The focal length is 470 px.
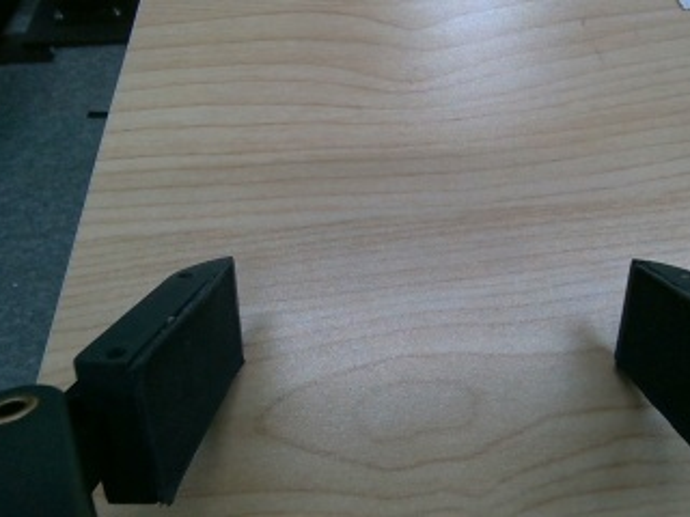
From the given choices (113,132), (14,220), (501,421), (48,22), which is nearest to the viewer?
(501,421)

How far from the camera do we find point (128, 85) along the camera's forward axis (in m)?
0.15

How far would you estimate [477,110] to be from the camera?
0.13 metres

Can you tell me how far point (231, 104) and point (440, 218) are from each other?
0.235 feet

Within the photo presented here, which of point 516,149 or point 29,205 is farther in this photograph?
point 29,205

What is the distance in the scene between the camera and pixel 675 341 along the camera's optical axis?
0.07 meters

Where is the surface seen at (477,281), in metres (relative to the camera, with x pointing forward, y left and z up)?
(0.108, -0.031, -0.005)

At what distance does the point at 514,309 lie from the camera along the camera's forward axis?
4.07 inches

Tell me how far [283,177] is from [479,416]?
0.252ft

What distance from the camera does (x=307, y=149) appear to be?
0.13 meters

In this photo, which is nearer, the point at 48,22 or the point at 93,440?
the point at 93,440

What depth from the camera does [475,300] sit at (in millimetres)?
105

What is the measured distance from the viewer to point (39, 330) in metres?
0.84

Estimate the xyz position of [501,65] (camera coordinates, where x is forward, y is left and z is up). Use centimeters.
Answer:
(14.1, -4.9, 6.0)

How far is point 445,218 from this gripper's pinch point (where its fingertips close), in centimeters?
1.9

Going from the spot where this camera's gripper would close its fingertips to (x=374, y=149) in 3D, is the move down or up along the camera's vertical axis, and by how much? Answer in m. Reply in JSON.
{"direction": "up", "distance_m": 0.037}

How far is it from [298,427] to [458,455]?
32 millimetres

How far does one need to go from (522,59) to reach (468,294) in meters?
0.08

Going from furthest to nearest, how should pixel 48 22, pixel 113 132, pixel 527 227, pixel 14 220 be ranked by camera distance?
pixel 48 22 → pixel 14 220 → pixel 113 132 → pixel 527 227

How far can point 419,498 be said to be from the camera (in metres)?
0.09

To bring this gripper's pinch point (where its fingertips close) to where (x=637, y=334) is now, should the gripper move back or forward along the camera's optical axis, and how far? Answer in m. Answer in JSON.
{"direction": "back", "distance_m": 0.033}

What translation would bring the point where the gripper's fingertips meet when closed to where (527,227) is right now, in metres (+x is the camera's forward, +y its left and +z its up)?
(0.001, -0.025, 0.015)

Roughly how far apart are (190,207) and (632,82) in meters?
0.13

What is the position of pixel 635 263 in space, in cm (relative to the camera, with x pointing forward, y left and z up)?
(8.0, -5.3, -0.1)

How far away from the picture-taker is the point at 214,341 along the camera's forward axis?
0.264 feet

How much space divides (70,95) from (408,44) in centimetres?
119.6

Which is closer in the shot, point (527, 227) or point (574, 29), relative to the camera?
point (527, 227)
